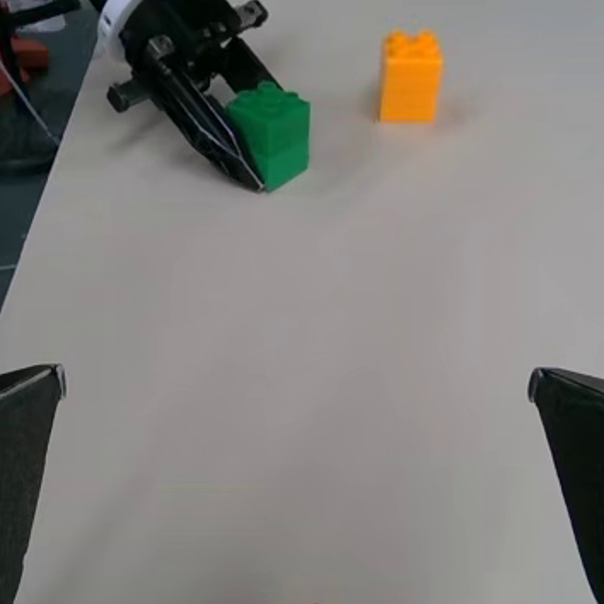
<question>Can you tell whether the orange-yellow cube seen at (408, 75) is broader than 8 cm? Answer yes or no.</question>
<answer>No.</answer>
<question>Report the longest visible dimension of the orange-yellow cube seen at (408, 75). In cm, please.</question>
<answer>4.6 cm.</answer>
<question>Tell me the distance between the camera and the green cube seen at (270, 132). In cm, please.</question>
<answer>31.9 cm.</answer>
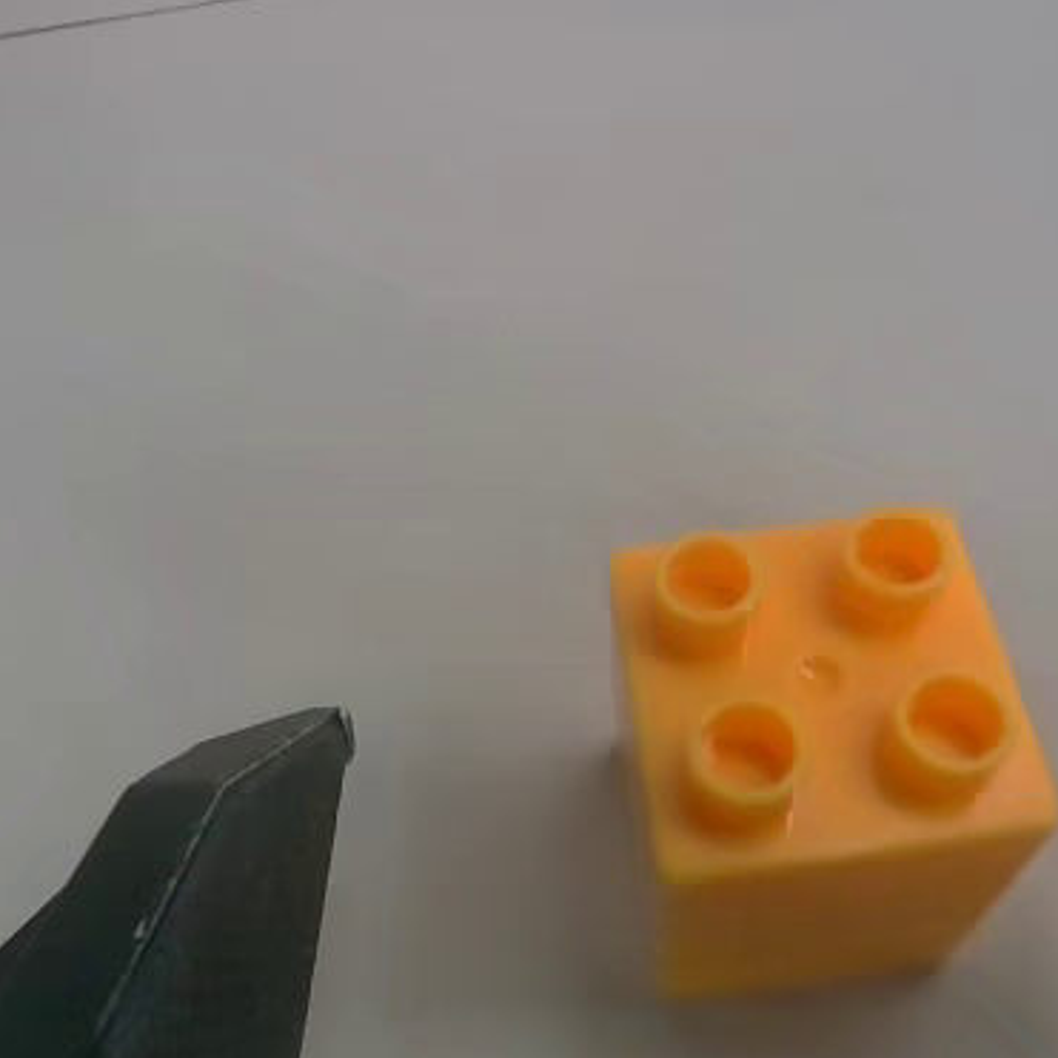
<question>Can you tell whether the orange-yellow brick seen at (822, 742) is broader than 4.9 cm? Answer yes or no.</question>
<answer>No.</answer>
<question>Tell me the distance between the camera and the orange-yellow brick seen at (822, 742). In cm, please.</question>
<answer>8.8 cm.</answer>
